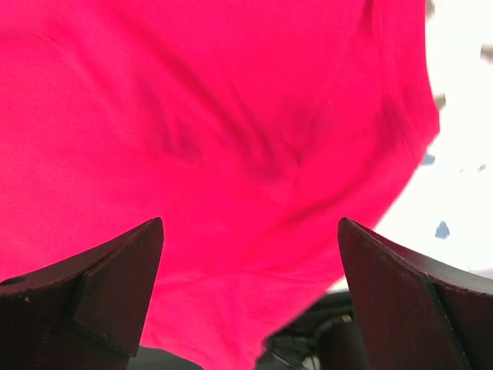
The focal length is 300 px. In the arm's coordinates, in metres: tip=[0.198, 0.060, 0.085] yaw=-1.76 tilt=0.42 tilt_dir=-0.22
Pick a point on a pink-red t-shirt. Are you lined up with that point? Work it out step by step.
Pink-red t-shirt: at (252, 122)
Where the gripper would land: (249, 166)
Offset right in the picture ≈ 0.002 m
Offset up in the picture ≈ 0.031 m
Picture right, in the arm's axes = (cos(yaw), sin(yaw)) = (cos(-1.76), sin(-1.76)) = (-0.188, -0.982)
Picture up, in the arm's axes = (-sin(yaw), cos(yaw)) = (0.982, -0.188)
Move = offset right · picture right + offset up · picture up = 0.002 · (-0.188, -0.982) + 0.031 · (0.982, -0.188) = (0.030, -0.008) m
Goal = tip + move = (0.198, 0.060) + (0.030, -0.008) = (0.228, 0.052) m
Distance to move = √(0.030² + (-0.008)²) = 0.031 m
Lined up (within 0.02 m)? 0.031 ≥ 0.02, so no
